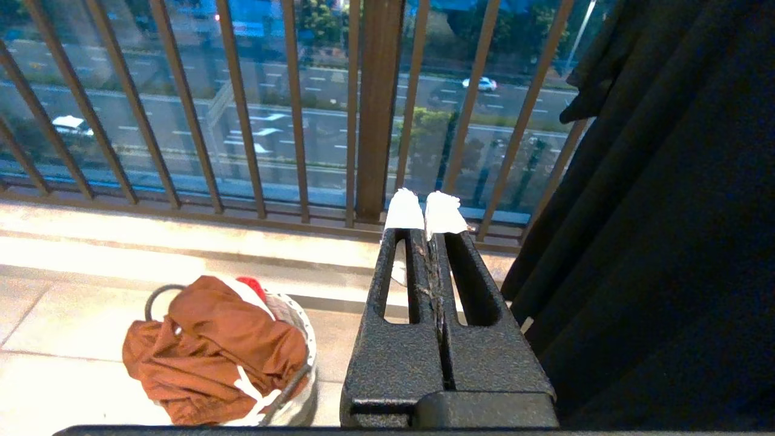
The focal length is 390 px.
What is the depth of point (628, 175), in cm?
42.1
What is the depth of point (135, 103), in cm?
91.8
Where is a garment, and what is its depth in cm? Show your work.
Position in the image: (218, 339)
Edge pixels: (175, 297), (253, 406)
Size in the image = √((253 − 175)² + (406 − 297)²) = 134 px
Actual size ≈ 28.2 cm
Depth = focal length × actual size / size in the image = 390 × 28.2 / 134 = 82.1 cm
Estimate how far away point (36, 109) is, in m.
0.956
